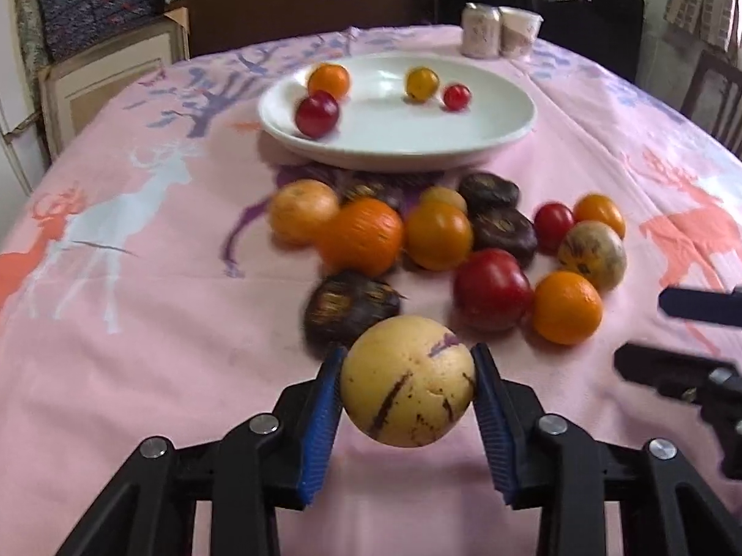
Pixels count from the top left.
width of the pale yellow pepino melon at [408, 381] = 1.5 inches.
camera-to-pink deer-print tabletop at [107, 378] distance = 5.6 inches.
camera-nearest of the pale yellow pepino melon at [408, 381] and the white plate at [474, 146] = The pale yellow pepino melon.
